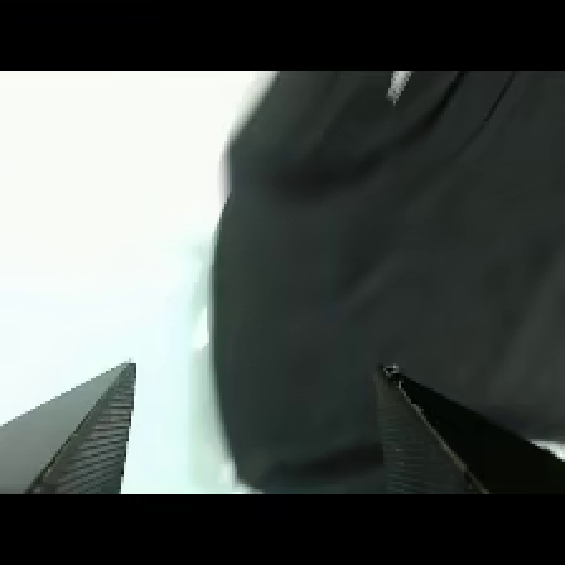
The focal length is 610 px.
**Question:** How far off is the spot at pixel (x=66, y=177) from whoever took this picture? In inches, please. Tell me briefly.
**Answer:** Maybe 8.1 inches.

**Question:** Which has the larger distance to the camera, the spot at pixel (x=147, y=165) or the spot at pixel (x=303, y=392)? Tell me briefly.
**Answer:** The spot at pixel (x=303, y=392) is the more distant one.

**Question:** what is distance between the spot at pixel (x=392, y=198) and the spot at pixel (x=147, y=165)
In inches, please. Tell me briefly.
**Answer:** I get 4.4 inches.

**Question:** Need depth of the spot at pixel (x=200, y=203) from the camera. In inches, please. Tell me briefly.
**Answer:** Somewhere near 9.2 inches.

